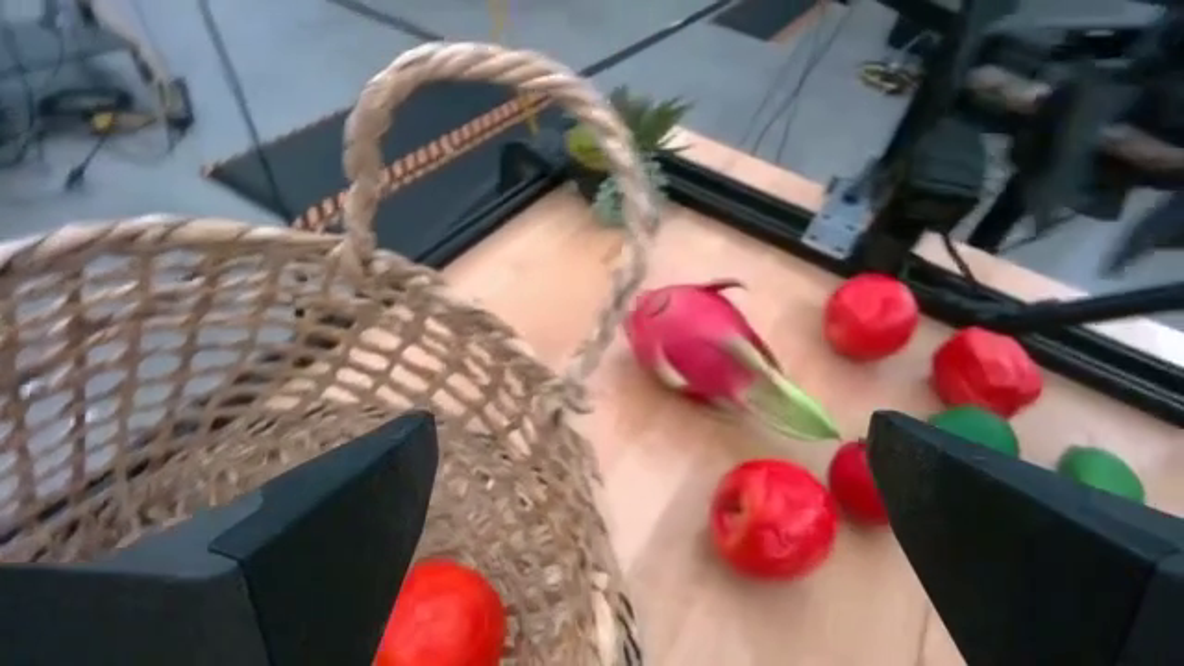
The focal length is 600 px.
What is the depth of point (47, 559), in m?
0.342
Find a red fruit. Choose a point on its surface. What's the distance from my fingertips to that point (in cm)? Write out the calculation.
Where the fingertips would meet: at (652, 443), depth ≈ 11.0 cm
Red fruit: at (774, 511), depth ≈ 37.4 cm
Ahead = object depth - fingertip depth = 37.4 - 11.0 = 26.4 cm
Right of the fingertips ≈ 10.1 cm
Down from the fingertips ≈ 8.9 cm
Straight-line distance = √(ahead² + right² + down²) = √(26.4² + 10.1² + 8.9²) = 29.6 cm
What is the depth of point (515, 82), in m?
0.200
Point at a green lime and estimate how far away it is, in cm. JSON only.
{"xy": [1092, 465], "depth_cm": 47.4}
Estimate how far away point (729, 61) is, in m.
3.403
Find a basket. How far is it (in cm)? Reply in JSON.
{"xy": [219, 343], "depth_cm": 34.5}
